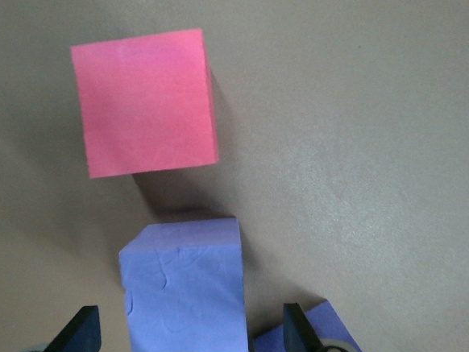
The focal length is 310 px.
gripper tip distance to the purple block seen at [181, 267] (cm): 3.1
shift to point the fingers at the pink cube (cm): 1.9 to the left / 10.7 up
